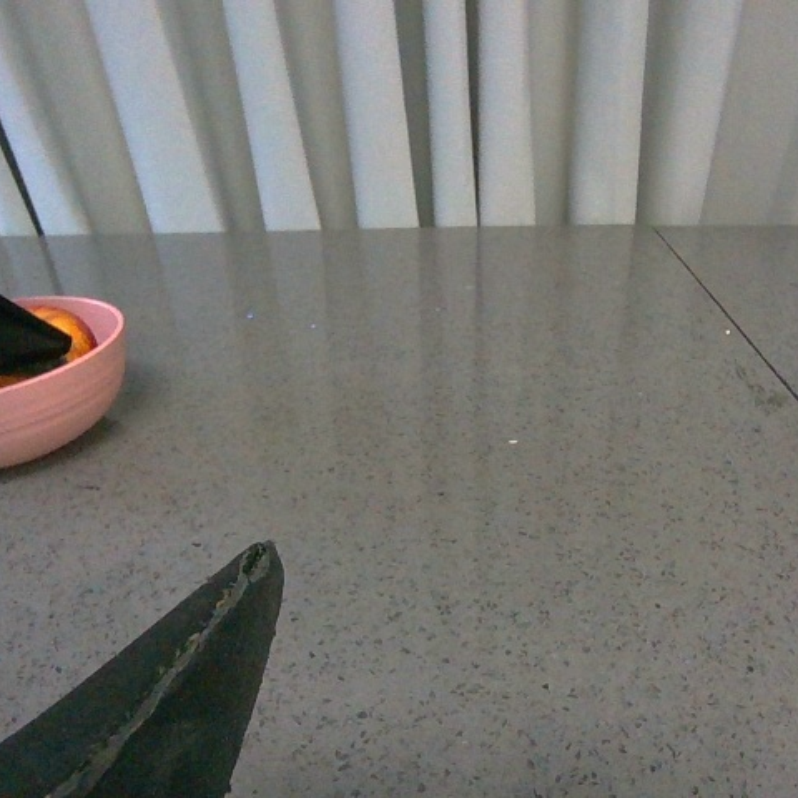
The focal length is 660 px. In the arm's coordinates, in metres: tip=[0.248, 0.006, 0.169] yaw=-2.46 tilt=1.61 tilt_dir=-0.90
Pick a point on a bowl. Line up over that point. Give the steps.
Bowl: at (0, 428)
Where the gripper would land: below the image
Gap right in the image ≈ -0.230 m
Gap up in the image ≈ 0.186 m
Image right, in the arm's axes = (cos(yaw), sin(yaw)) = (cos(-2.46), sin(-2.46)) = (-0.777, -0.630)
Image up, in the arm's axes = (-sin(yaw), cos(yaw)) = (0.630, -0.777)
Move = gap right × image right + gap up × image up = -0.230 × (-0.777, -0.630) + 0.186 × (0.630, -0.777) = (0.296, 0.000) m
Target = tip + move = (0.248, 0.006) + (0.296, 0.000) = (0.544, 0.006) m
Length of the move = √(0.296² + 0.000²) = 0.296 m
Lined up before moving (within 0.02 m)? 0.296 ≥ 0.02, so no
